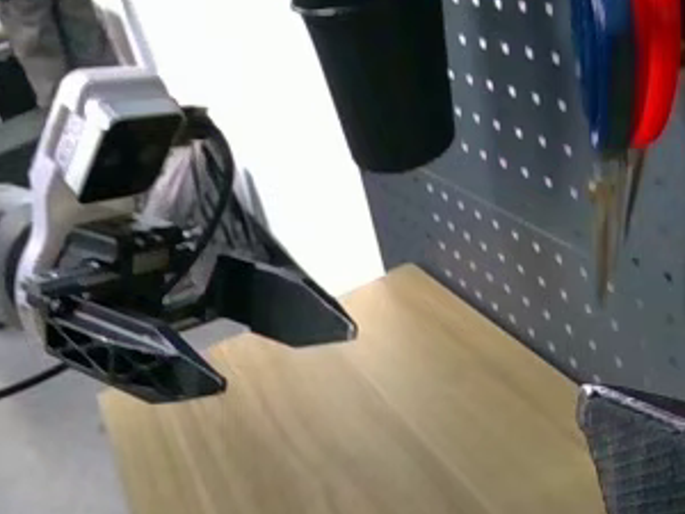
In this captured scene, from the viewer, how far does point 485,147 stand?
612 millimetres

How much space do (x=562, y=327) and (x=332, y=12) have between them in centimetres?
26.2

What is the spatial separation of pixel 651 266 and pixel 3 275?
31.6 cm

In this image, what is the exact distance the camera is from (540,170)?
0.564 m

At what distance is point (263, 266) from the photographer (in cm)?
41.2

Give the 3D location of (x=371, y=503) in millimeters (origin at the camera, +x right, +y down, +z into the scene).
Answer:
(17, 147, 535)

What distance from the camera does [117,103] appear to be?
341mm

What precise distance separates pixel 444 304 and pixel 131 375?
396 millimetres

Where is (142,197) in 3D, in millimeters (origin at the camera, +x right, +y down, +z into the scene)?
(-86, -26, 386)

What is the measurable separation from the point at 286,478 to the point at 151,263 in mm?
239

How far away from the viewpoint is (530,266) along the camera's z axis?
622 millimetres

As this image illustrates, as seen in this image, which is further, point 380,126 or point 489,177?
point 489,177

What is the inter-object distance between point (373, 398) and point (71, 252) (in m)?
0.308

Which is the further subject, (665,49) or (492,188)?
(492,188)

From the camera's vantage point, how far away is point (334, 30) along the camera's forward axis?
1.558 ft

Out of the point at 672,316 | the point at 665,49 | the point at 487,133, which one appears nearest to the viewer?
the point at 665,49

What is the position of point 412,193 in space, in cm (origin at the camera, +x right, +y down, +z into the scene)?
(5.4, -5.0, 76.4)

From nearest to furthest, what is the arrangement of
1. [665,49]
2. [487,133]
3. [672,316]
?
[665,49] → [672,316] → [487,133]

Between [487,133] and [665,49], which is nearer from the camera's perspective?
[665,49]

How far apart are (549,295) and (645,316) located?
0.103 metres

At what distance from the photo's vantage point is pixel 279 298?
41.1 centimetres

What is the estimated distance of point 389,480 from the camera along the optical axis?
54.9cm

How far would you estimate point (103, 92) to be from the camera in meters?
0.342
